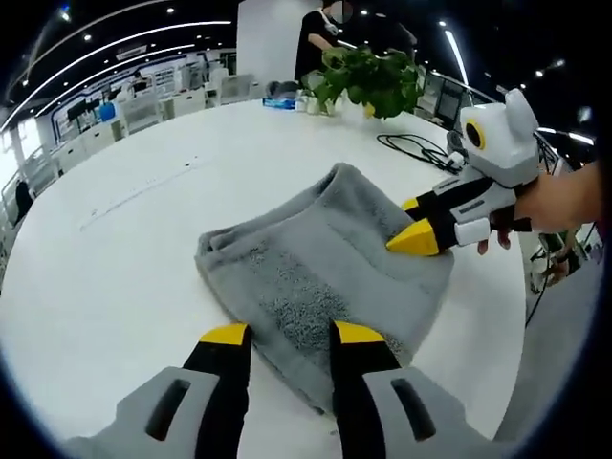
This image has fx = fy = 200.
the point at column 169, row 102-the point at column 241, row 120 closer to camera: the point at column 241, row 120
the point at column 159, row 152 distance from viewpoint: 37.2 cm
nearer to lens (the point at column 316, row 283 / the point at column 259, row 110): the point at column 316, row 283
